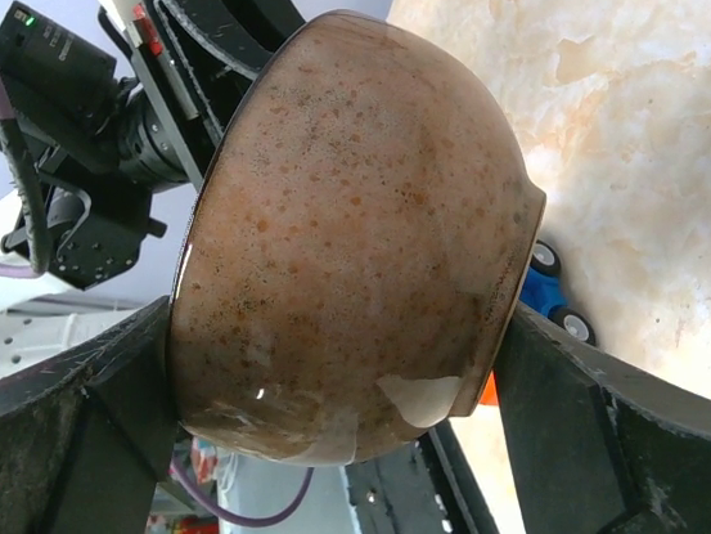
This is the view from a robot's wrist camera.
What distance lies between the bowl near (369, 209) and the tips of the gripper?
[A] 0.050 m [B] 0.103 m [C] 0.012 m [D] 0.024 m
A
